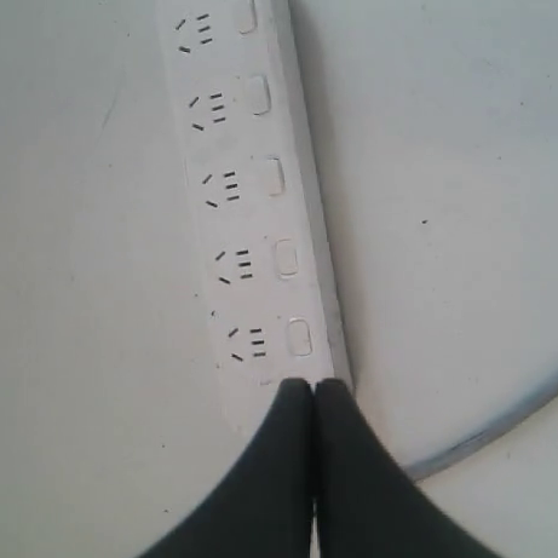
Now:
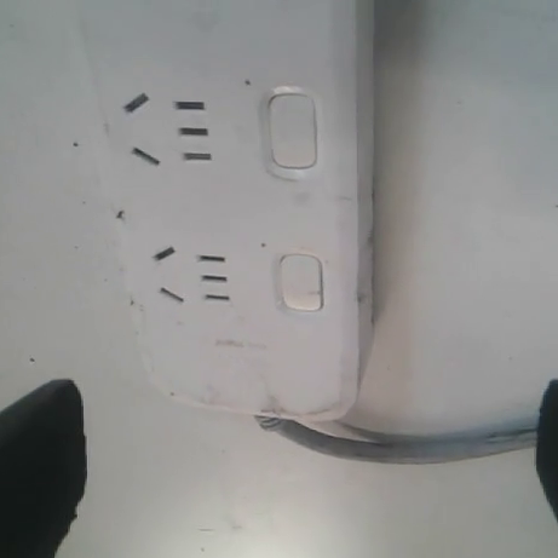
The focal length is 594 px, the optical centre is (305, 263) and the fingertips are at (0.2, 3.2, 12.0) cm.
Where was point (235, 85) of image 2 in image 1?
[260, 239]
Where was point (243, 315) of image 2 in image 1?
[273, 363]
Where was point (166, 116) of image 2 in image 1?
[232, 259]
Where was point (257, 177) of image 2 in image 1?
[273, 281]
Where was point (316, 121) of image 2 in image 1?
[296, 250]
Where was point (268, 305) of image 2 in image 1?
[284, 355]
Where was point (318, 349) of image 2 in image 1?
[313, 379]
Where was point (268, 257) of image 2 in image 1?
[282, 324]
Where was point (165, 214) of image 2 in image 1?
[233, 309]
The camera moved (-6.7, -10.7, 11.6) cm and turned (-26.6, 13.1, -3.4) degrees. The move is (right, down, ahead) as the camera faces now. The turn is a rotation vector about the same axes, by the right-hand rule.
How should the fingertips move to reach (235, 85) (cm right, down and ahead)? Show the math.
Match in image 1: (260, 239)
Lens distortion: small
With the camera's turn undone = (260, 239) rotated by (26.6, -13.1, 3.4) degrees = (110, -84)
Parallax in y = -84 - 85 = -169 px
Pixels from centre = -84 - 263 = -347 px
Depth = (focal length * move down - pixels from centre * move ahead) / parallax = (594 * (-10.7) - (-347) * 11.6) / (-169) = (-6355.8 - (-4025.2)) / (-169) = -2330.6 / (-169) = 13.8 cm
Right of the camera = (x - centre x) * depth / focal length = (235 - 305) * 13.8 / 594 = -1.6 cm
Down from the camera = (y - centre y) * depth / focal length = (85 - 263) * 13.8 / 594 = -4.1 cm
Offset = (right, down, depth) - fingertips = (-1.6, -4.1, 13.8) - (0.2, 3.2, 12.0) = (-1.8, -7.3, 1.8) cm
Would closing now pinch that exact spot? no
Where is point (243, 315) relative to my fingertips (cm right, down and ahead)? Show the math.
Match in image 1: (273, 363)
Lens distortion: small
With the camera's turn undone = (273, 363) rotated by (26.6, -13.1, 3.4) degrees = (129, 71)
Parallax in y = 71 - 315 = -244 px
Pixels from centre = 71 - 263 = -192 px
Depth = (focal length * move down - pixels from centre * move ahead) / parallax = (594 * (-10.7) - (-192) * 11.6) / (-244) = (-6355.8 - (-2227.2)) / (-244) = -4128.6 / (-244) = 16.9 cm
Right of the camera = (x - centre x) * depth / focal length = (243 - 305) * 16.9 / 594 = -1.8 cm
Down from the camera = (y - centre y) * depth / focal length = (315 - 263) * 16.9 / 594 = 1.5 cm
Offset = (right, down, depth) - fingertips = (-1.8, 1.5, 16.9) - (0.2, 3.2, 12.0) = (-2.0, -1.7, 4.9) cm
Would closing now pinch that exact spot? no
